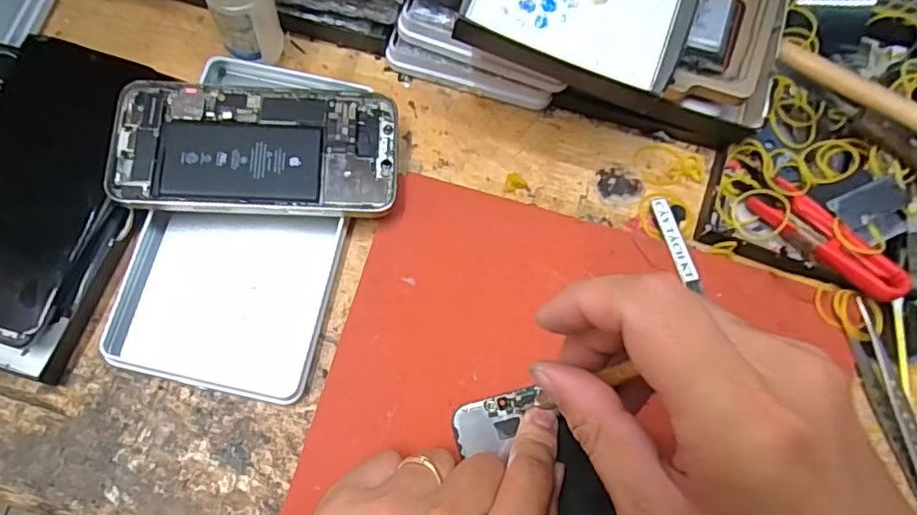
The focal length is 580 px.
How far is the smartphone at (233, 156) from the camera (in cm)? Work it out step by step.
Edge pixels: (110, 144), (397, 162)
Physical size across the view: about 15.0 cm
Apparent size = sqrt((397 - 110)^2 + (162 - 144)^2) = 288 px
Distance from the camera = focal length * physical size / apparent size = 580 * 15.0 / 288 = 30.2 cm
